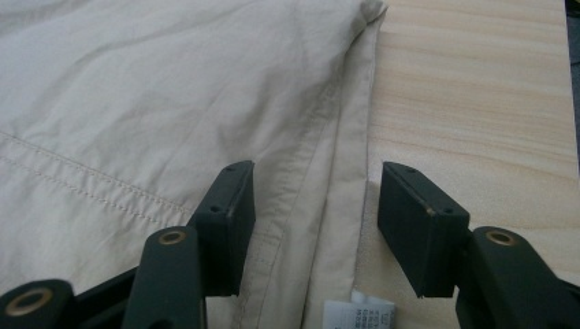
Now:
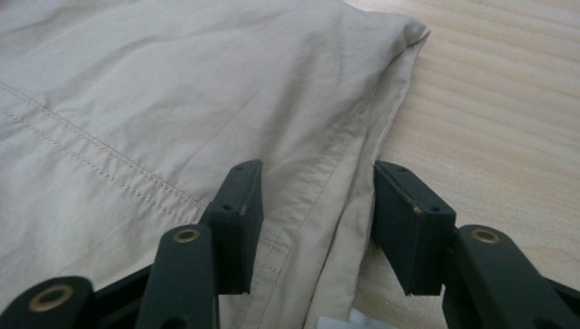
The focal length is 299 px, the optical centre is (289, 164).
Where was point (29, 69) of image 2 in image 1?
out of view
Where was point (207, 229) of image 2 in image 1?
on the gripper
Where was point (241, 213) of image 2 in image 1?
on the gripper
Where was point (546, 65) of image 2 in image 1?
out of view
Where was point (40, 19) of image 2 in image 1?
out of view
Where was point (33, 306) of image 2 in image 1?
on the gripper
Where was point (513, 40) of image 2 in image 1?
out of view
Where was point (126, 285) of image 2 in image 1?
on the gripper
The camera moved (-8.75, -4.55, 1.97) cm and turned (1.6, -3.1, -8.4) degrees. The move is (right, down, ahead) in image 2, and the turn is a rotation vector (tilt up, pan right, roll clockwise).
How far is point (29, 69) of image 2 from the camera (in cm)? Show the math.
In image 1: out of view, so can't triangulate
Depth: about 12.5 cm
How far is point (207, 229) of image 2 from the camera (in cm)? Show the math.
In image 1: it moves with the camera, so can't triangulate
Depth: about 6.6 cm
